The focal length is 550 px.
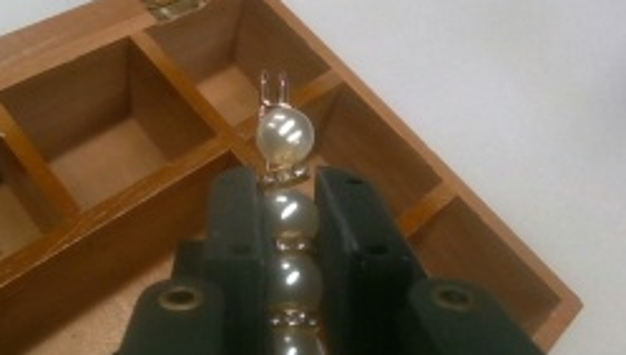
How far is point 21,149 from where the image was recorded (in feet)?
0.550

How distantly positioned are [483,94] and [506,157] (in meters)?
0.043

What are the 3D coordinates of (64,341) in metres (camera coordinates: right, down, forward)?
(-0.091, 0.060, 0.189)

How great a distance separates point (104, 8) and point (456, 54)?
0.704 feet

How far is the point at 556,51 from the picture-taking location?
0.379 meters

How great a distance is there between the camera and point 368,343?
7.8 cm

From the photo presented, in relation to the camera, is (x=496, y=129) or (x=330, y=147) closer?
(x=330, y=147)

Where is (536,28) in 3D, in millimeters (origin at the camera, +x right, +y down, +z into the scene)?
(146, -98, 385)

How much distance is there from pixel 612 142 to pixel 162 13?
0.276 meters

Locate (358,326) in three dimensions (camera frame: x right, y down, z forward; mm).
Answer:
(6, 21, 78)

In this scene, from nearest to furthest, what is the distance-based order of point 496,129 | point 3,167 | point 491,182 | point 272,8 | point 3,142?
point 3,142
point 3,167
point 272,8
point 491,182
point 496,129

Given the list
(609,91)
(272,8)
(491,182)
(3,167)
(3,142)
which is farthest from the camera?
(609,91)

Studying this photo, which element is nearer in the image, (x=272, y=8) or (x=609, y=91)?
(x=272, y=8)

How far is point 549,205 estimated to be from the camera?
309mm

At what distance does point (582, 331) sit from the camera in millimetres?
276

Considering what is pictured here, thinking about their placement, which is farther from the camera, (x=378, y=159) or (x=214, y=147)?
(x=378, y=159)

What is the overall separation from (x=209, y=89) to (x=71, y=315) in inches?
5.03

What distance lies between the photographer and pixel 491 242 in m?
0.223

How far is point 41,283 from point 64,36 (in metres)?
0.095

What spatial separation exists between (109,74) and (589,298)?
250 millimetres

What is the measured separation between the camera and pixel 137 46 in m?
0.205

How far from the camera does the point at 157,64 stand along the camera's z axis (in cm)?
20.3

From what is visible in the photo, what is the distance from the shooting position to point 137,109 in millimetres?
236
